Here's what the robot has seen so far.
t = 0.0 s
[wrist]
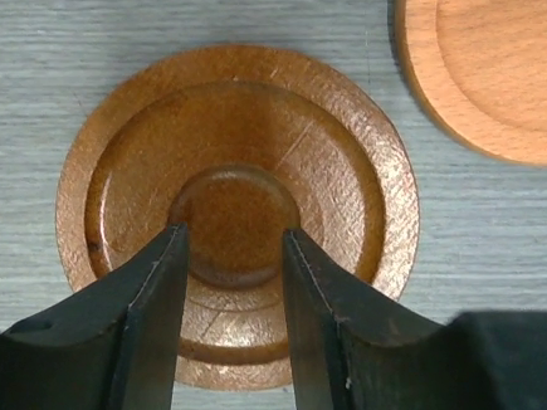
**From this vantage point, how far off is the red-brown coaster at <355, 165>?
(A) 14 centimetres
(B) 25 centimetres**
A

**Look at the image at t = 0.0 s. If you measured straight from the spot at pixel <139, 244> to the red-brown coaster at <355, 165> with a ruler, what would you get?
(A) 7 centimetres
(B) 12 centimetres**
A

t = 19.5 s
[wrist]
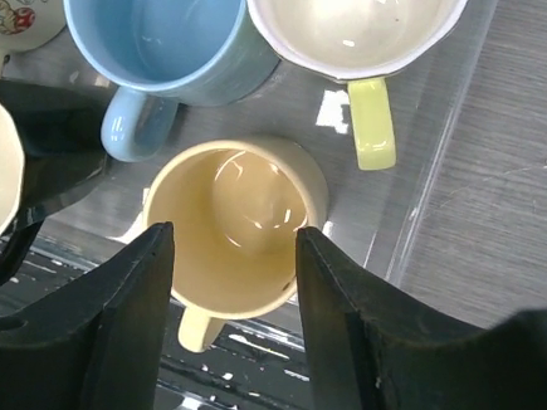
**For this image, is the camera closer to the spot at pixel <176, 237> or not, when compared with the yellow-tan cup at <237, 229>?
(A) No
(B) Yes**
B

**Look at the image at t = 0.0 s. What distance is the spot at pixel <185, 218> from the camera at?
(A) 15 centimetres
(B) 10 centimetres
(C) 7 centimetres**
A

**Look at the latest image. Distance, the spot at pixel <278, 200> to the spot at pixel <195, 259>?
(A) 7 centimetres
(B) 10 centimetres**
A

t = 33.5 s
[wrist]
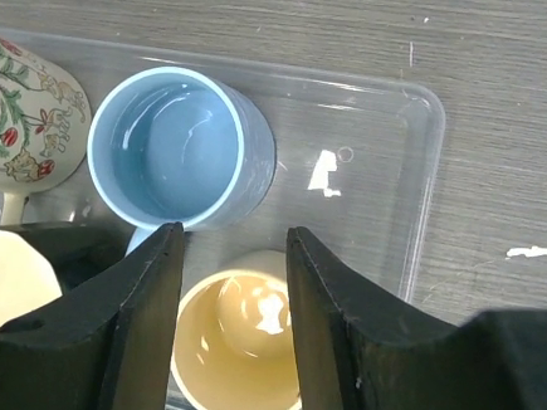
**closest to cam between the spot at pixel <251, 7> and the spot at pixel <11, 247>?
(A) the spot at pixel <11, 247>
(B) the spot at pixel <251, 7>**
A

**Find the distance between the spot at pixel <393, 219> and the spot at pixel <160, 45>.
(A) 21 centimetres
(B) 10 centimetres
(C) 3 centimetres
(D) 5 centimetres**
A

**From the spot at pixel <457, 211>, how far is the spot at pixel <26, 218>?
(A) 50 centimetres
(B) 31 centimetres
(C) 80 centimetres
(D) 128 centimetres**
B

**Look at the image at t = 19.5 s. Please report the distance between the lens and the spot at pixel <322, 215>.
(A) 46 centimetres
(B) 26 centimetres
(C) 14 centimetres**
B

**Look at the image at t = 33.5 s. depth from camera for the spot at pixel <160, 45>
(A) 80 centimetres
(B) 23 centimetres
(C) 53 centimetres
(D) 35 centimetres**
D

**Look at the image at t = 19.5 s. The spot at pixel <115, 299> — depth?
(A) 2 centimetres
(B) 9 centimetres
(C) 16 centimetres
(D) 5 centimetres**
B

